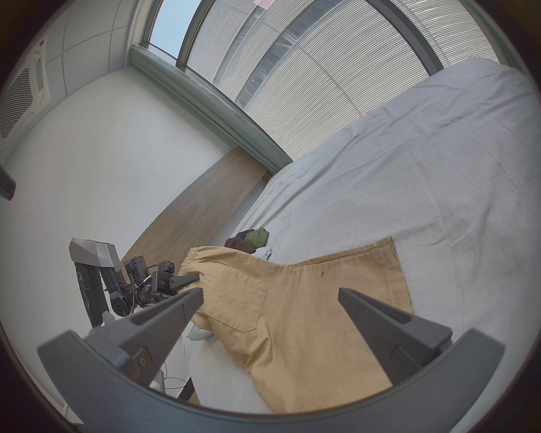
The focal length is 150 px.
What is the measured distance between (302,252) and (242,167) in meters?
1.144

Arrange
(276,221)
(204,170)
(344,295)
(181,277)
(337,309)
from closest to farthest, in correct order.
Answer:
(344,295) → (337,309) → (181,277) → (276,221) → (204,170)

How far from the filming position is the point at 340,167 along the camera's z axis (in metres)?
0.487

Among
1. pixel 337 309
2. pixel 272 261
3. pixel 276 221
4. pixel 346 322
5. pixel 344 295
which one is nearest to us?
pixel 344 295

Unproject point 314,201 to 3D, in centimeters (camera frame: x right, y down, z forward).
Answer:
(14.8, -5.0, 47.8)

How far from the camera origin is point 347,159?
0.485m

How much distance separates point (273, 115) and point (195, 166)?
798mm

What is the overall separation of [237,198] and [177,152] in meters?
0.651

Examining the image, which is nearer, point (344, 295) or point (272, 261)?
point (344, 295)

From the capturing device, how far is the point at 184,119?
1.149 metres

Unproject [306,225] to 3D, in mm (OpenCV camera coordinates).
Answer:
(108, 25, 421)

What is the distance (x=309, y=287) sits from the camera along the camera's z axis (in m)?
0.261

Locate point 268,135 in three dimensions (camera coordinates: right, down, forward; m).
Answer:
(-0.018, -0.765, 1.270)

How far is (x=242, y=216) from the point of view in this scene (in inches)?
46.56

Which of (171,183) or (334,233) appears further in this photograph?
(171,183)

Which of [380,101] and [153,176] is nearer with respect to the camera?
[380,101]

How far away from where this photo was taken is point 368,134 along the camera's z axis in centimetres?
48.0

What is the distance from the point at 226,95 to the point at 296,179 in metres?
1.174

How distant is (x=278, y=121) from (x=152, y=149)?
1.089 metres

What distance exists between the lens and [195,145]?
1.151 m

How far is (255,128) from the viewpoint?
3.849 ft

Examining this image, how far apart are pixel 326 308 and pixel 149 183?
1235 mm

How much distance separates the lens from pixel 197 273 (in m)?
0.283
